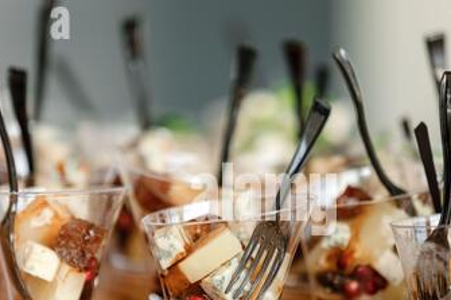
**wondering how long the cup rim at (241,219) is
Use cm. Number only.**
6.2

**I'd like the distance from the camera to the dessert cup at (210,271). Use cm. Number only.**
56.6

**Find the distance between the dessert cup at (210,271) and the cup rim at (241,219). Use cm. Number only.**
2.1

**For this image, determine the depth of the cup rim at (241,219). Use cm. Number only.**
56.7

